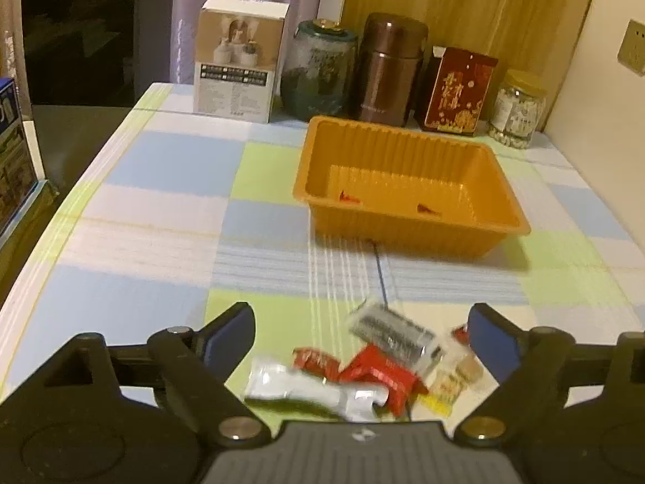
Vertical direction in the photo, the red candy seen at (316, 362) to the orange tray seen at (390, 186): up.
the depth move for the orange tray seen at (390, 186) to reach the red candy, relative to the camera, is closer
